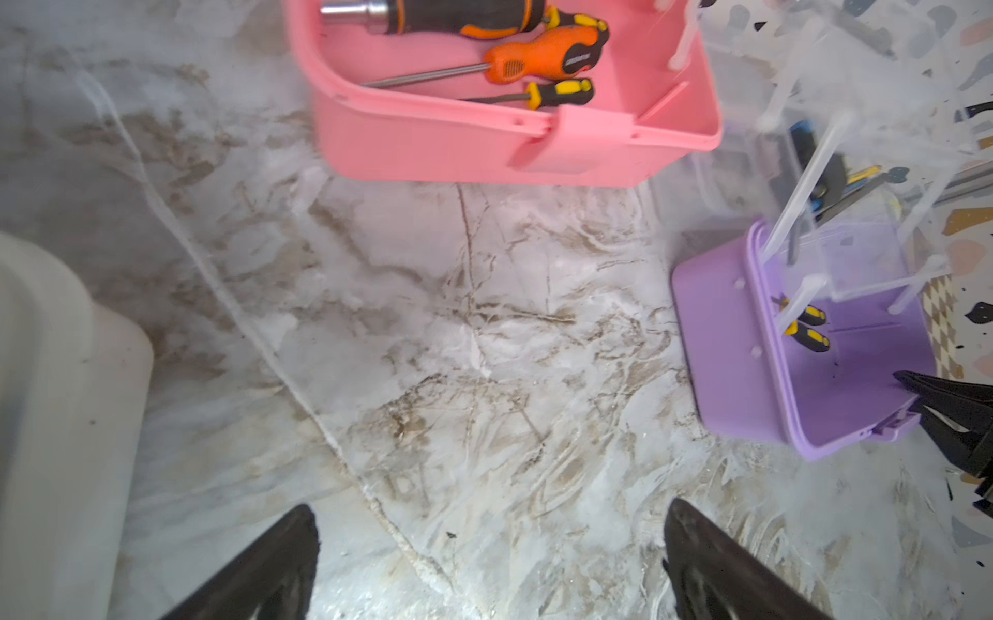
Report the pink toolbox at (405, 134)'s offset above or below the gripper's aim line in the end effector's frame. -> up by 8.8 cm
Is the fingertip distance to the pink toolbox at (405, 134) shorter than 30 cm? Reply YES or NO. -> YES
